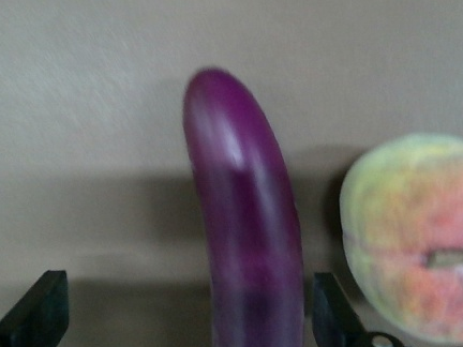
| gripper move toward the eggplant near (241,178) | right 2.0 cm, up 4.1 cm, forward 0.2 cm |
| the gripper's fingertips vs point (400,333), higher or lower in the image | higher |
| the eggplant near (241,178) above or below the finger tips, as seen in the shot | above |
